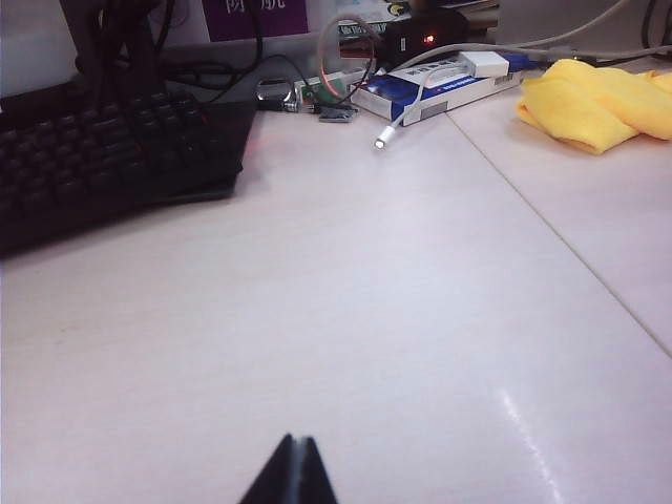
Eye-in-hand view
Please report the left/right offset of the keyboard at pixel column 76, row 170 from the gripper.
=> 20.4 cm left
The yellow cloth at pixel column 589, row 107, relative to the gripper: left side or right side?
=> right
Would a 57 cm advance of the TCP along its approach vector fall short of the keyboard? (Y/N)
=> N
